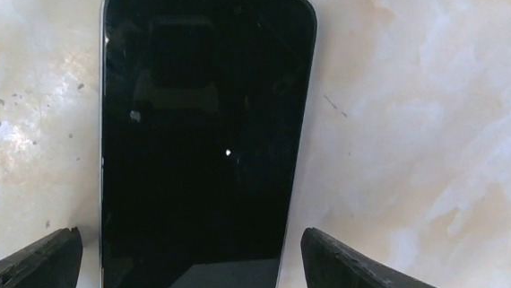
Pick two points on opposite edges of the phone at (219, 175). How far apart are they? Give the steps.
Actual size: about 7.2 cm
Endpoints: (101, 164), (292, 183)
Apparent size = sqrt((292 - 101)^2 + (183 - 164)^2) = 192 px
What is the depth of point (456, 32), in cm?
14.2
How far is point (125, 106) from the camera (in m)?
0.132
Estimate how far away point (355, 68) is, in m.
0.143
